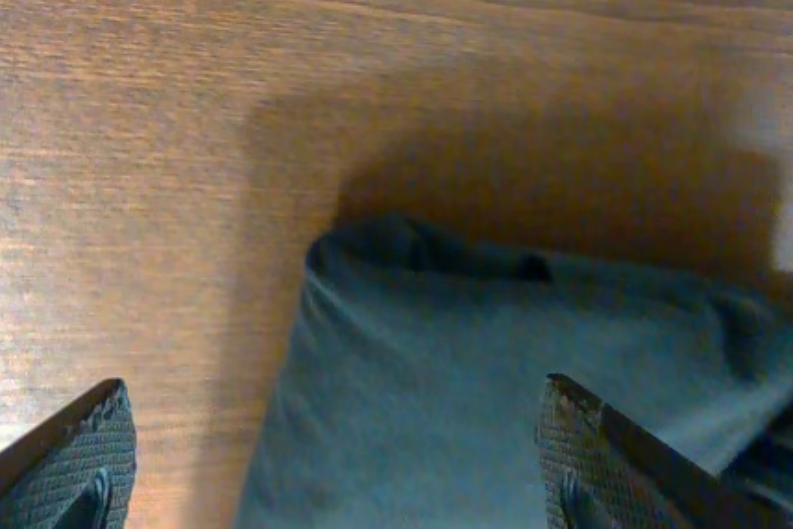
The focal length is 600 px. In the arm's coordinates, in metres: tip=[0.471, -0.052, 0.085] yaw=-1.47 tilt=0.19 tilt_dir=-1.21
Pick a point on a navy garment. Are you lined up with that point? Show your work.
Navy garment: pixel (439, 326)
Going straight down, the gripper lands at: (281, 183)
Offset right in the image ~ 0.039 m
Offset up in the image ~ -0.028 m
Image right, in the arm's axes = (cos(yaw), sin(yaw)) = (cos(-1.47), sin(-1.47)) = (0.101, -0.995)
Image up, in the arm's axes = (-sin(yaw), cos(yaw)) = (0.995, 0.101)
Move = offset right * image right + offset up * image up = 0.039 * (0.101, -0.995) + (-0.028) * (0.995, 0.101) = (-0.024, -0.042) m
Goal = tip + move = (0.471, -0.052) + (-0.024, -0.042) = (0.447, -0.094) m
Length of the move = sqrt((-0.024)**2 + (-0.042)**2) = 0.048 m
Lined up (within 0.02 m)? 0.048 >= 0.02, so no
